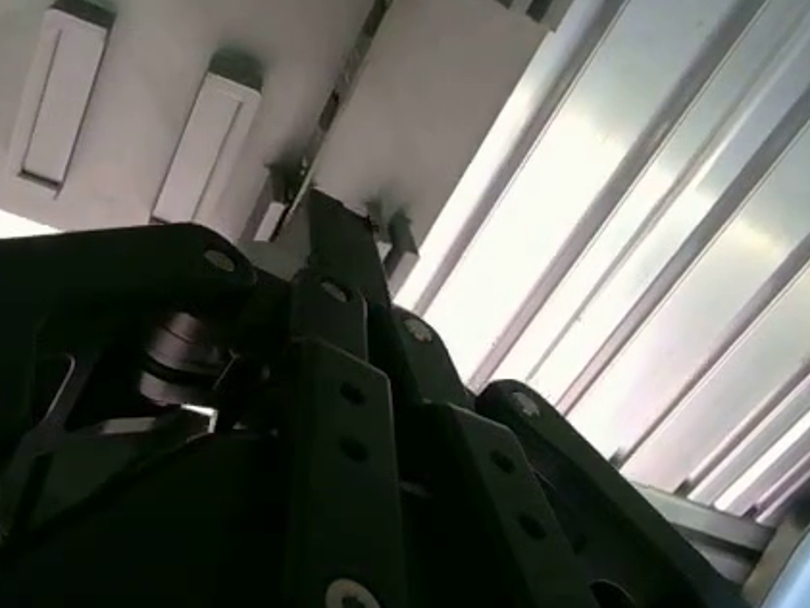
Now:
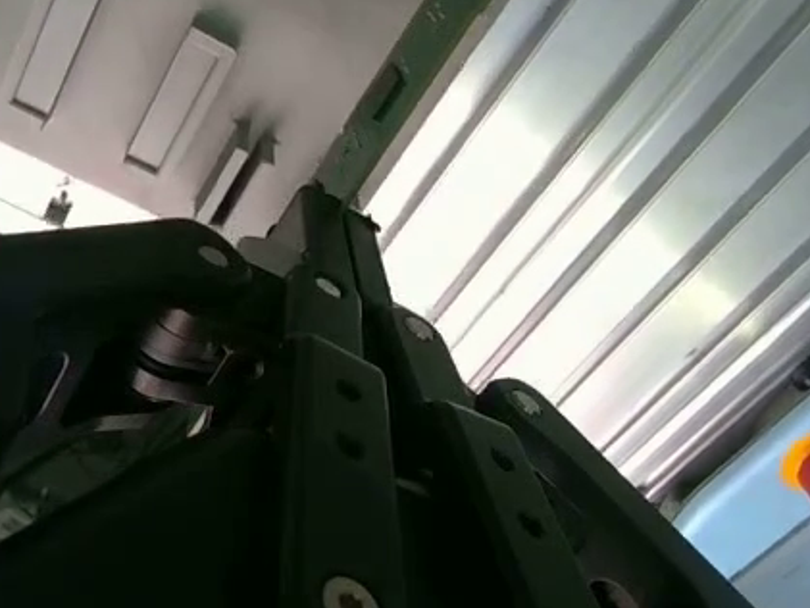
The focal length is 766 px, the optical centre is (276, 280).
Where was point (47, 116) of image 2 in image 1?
[59, 185]
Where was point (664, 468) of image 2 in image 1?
[777, 488]
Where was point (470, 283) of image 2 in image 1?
[545, 311]
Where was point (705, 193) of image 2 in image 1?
[808, 186]
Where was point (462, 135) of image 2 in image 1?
[524, 152]
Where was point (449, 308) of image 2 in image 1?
[523, 340]
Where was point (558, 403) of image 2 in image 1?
[654, 428]
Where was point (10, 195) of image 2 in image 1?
hidden
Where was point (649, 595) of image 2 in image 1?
on the gripper
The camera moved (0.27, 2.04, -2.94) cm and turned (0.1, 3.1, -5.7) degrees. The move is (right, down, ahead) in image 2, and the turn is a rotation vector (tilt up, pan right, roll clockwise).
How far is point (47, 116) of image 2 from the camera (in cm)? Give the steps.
Same point in image 1: (59, 185)
Lens distortion: small
Corrected for the turn = (59, 185) rotated by (-0.1, -3.1, 5.7) degrees = (24, 161)
Disparity in y = 161 - 116 = 45 px
Pixels from centre = 161 - 280 = -119 px
Depth = (focal length × move down - pixels from centre × move ahead) / disparity = (766 × 2.04 - (-119) × (-2.94)) / 45 = (1562.64 - 349.86) / 45 = 1212.78 / 45 = 27.0 cm
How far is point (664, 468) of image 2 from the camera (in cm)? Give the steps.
Same point in image 1: (777, 488)
Lens distortion: small
Corrected for the turn = (777, 488) rotated by (-0.1, -3.1, 5.7) degrees = (698, 528)
Disparity in y = 528 - 468 = 60 px
Pixels from centre = 528 - 280 = 248 px
Depth = (focal length × move down - pixels from centre × move ahead) / disparity = (766 × 2.04 - 248 × (-2.94)) / 60 = (1562.64 - (-729.12)) / 60 = 2291.76 / 60 = 38.2 cm
